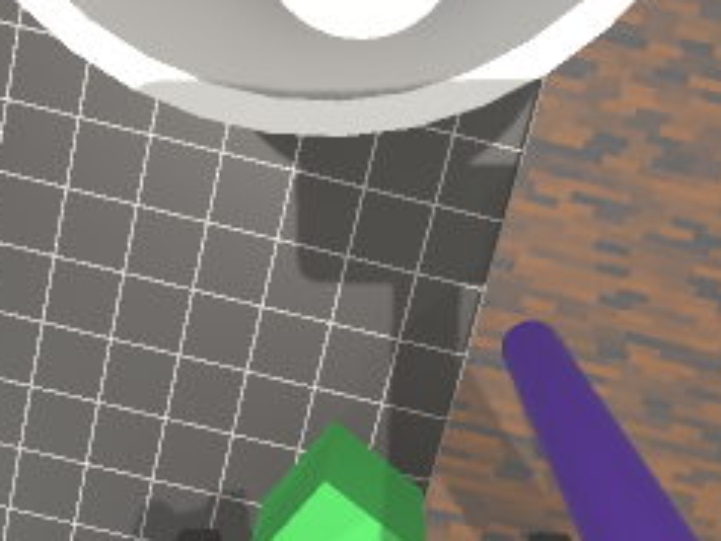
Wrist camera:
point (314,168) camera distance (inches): 6.4
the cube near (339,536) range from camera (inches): 6.1
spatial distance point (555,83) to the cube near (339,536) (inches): 38.5
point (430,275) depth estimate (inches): 6.7
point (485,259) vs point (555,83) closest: point (485,259)
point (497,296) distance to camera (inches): 44.0
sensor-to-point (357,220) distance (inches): 6.5
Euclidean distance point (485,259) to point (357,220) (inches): 1.2
